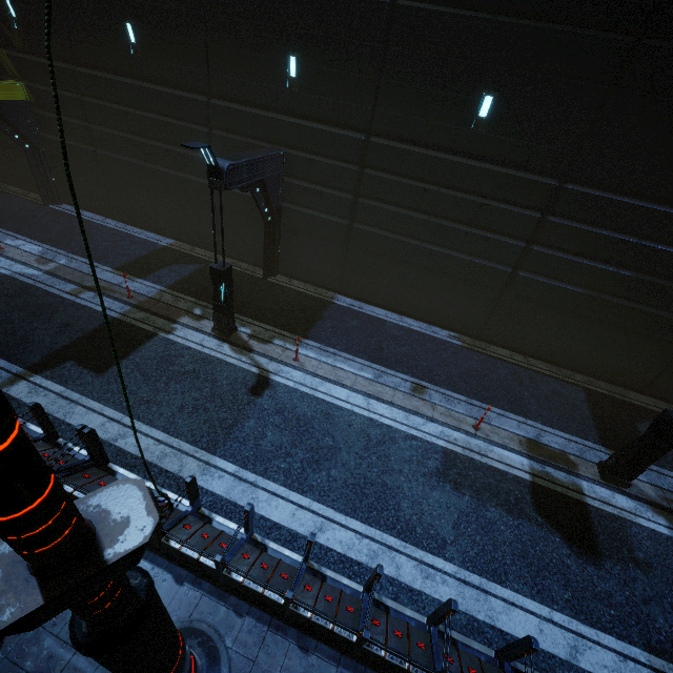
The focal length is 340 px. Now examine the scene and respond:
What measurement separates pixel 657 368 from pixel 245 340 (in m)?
14.3

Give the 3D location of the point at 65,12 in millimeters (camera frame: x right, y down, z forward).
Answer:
(-9738, -11667, 12102)

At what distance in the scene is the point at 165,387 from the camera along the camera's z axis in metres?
9.10

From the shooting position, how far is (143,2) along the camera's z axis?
436 inches

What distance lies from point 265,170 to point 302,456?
9019mm

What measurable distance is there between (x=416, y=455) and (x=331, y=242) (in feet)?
28.2

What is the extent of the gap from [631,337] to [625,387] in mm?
2184

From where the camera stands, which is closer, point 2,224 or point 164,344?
point 164,344

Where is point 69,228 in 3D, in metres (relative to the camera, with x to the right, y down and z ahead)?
(-11.99, -4.85, 15.13)

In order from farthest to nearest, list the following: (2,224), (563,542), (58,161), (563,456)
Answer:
(58,161), (2,224), (563,456), (563,542)

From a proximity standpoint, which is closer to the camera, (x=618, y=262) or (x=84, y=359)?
(x=84, y=359)

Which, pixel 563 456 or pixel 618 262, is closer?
pixel 563 456

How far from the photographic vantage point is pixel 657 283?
1023cm

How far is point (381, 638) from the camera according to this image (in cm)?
520

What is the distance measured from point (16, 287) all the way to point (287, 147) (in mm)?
10415

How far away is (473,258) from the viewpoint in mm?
11734

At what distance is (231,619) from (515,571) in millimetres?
5565

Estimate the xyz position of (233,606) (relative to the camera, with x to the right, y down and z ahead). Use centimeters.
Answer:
(-175, 460, 574)

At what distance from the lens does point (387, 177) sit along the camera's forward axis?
11.2 metres

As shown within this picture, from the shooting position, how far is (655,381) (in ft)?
39.4

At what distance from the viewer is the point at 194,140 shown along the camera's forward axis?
1284 centimetres

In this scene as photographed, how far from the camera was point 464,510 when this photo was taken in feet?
25.4

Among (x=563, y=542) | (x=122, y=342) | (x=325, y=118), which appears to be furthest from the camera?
(x=325, y=118)
